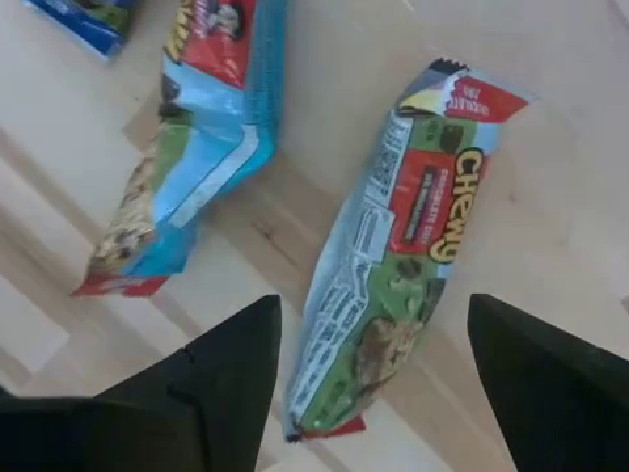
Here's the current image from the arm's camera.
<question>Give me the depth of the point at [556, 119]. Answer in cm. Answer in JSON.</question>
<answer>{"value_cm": 11.8}</answer>
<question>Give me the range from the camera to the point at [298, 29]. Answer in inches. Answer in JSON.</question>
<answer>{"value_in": 4.8}</answer>
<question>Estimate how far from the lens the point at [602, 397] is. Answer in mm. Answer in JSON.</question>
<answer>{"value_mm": 59}</answer>
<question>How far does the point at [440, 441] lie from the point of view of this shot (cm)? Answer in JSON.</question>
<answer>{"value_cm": 16.5}</answer>
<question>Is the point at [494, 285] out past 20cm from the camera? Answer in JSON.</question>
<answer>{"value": false}</answer>
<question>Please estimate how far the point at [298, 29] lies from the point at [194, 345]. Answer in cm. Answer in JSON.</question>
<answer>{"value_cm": 9.3}</answer>
